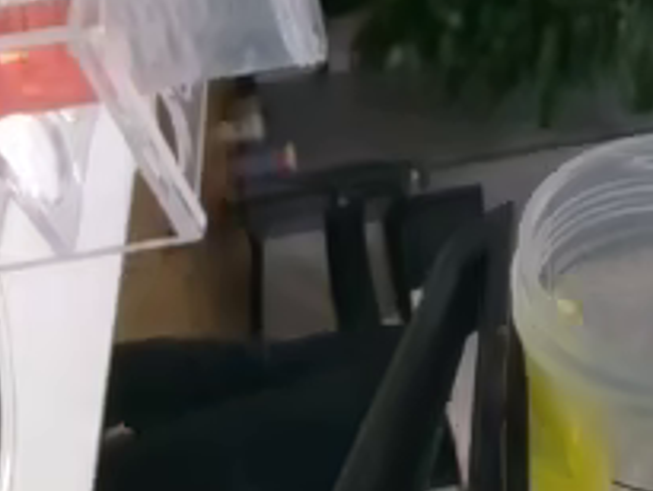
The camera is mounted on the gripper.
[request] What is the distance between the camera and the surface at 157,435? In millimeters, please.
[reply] 1467 mm
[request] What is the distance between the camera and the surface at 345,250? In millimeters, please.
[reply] 2882 mm
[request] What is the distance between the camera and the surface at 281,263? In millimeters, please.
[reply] 3542 mm
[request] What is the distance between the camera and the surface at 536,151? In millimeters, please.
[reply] 3326 mm
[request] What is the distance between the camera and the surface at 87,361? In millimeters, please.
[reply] 420 mm
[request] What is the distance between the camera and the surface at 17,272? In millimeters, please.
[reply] 386 mm
